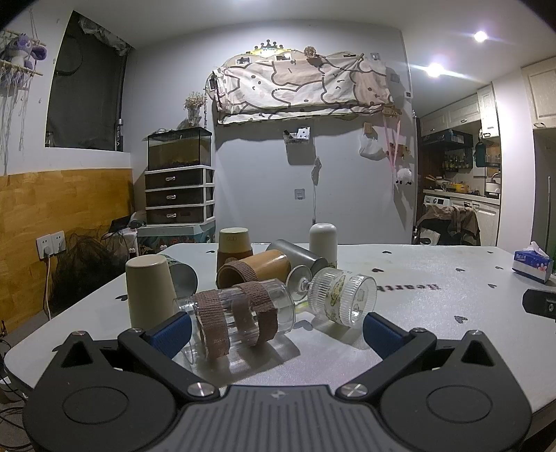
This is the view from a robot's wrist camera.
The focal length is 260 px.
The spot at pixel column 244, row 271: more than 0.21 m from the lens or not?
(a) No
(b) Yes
(b) Yes
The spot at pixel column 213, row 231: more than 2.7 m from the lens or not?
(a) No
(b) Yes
(a) No
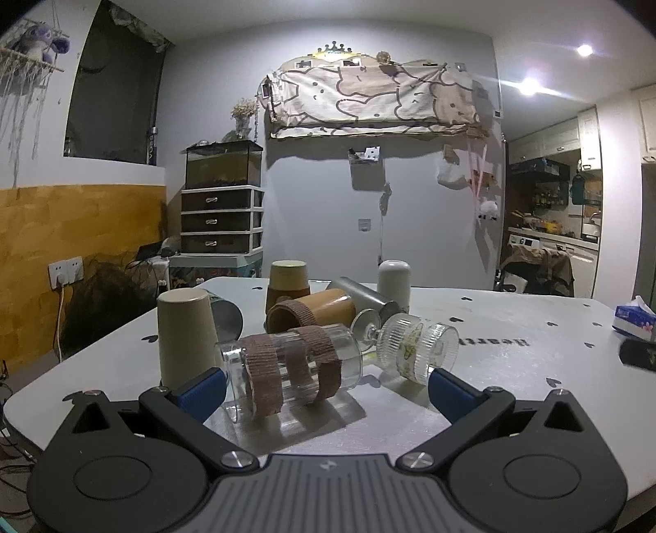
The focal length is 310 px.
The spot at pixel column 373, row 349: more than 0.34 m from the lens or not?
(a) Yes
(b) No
(a) Yes
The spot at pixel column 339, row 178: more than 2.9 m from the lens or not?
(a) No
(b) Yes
(a) No
